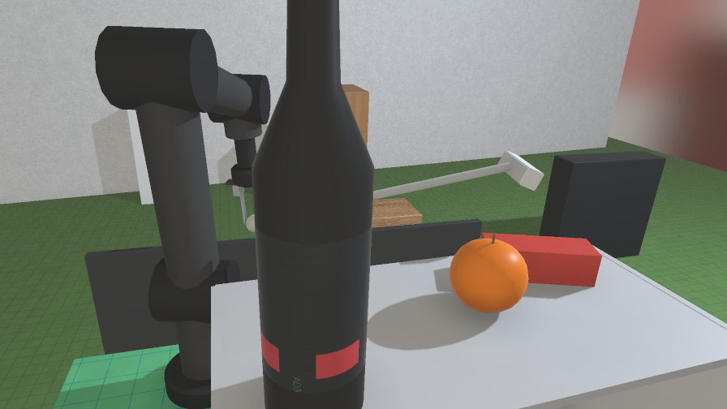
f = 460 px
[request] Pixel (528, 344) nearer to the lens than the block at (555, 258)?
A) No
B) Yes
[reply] B) Yes
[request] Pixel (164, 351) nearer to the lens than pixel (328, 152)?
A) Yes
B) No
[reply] B) No
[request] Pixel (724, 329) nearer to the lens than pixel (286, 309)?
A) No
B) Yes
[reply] A) No
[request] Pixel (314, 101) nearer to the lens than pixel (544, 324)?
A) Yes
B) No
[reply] A) Yes
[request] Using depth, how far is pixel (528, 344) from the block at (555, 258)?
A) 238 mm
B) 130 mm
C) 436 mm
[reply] B) 130 mm
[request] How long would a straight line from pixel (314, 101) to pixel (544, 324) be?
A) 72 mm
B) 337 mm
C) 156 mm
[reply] B) 337 mm
